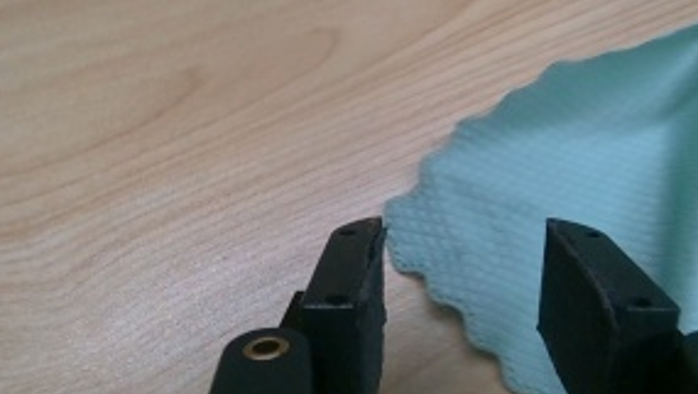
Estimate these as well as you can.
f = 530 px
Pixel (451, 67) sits 15.8 centimetres from the camera.
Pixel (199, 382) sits 12.0 centimetres from the camera.
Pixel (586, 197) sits 12.7 centimetres from the camera.
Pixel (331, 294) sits 7.6 centimetres from the camera.
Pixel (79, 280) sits 13.3 centimetres from the camera.
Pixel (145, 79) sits 16.0 centimetres from the camera.
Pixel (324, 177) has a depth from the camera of 14.3 centimetres.
